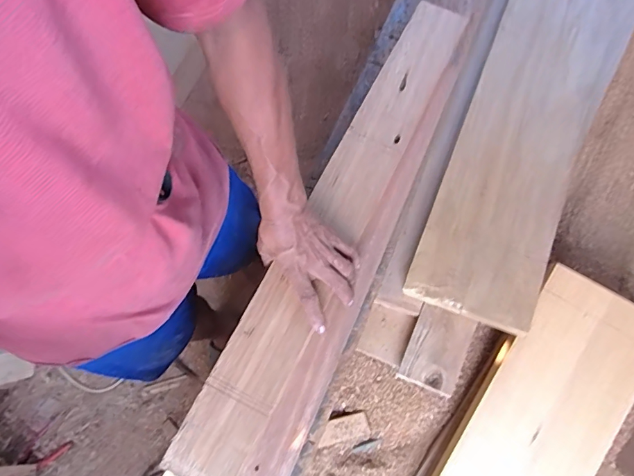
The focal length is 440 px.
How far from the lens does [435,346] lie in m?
0.699

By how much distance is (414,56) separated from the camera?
707mm

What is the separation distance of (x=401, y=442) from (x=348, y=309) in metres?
0.336

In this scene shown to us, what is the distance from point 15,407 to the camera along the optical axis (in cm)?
122.3

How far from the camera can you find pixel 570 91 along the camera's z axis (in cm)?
82.8

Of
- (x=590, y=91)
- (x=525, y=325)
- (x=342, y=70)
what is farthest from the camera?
(x=342, y=70)

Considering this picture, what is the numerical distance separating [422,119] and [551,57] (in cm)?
37.8

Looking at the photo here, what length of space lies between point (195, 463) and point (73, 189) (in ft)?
1.199

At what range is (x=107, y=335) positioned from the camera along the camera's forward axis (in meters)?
0.569

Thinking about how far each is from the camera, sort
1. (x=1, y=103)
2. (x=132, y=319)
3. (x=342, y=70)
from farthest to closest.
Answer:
(x=342, y=70), (x=132, y=319), (x=1, y=103)

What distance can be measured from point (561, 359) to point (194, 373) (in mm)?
943

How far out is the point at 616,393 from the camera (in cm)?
66.2

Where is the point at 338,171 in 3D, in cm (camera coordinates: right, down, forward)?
(3.3, -10.0, 65.6)

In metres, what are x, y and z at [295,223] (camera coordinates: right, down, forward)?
(-0.027, -0.019, 0.554)

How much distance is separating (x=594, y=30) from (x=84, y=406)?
1502 mm

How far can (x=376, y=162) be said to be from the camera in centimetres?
65.5

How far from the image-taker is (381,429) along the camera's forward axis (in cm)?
77.8

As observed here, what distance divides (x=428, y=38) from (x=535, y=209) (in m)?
0.332

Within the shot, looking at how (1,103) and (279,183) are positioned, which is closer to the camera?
(1,103)

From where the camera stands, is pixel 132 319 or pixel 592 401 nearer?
pixel 132 319

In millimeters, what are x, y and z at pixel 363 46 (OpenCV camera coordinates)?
(176, -726, 1666)

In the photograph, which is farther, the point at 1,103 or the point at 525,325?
the point at 525,325

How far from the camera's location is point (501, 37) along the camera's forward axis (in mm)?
899
